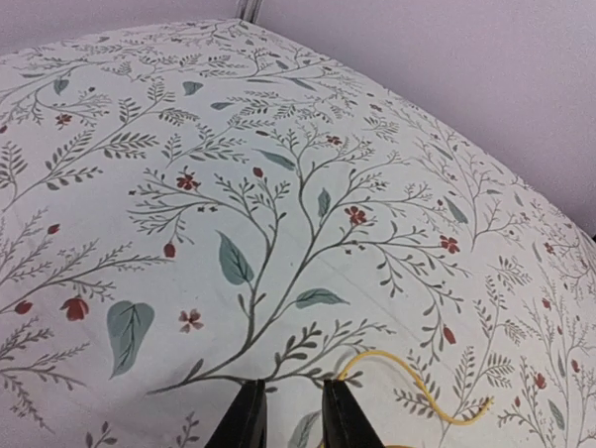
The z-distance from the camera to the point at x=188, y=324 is 5.1 in.
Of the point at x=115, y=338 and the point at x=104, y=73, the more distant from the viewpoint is the point at x=104, y=73.
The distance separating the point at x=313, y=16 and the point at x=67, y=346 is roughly 22.7 in.
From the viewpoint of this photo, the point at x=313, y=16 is 19.8 in away.
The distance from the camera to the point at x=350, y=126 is 12.2 in.
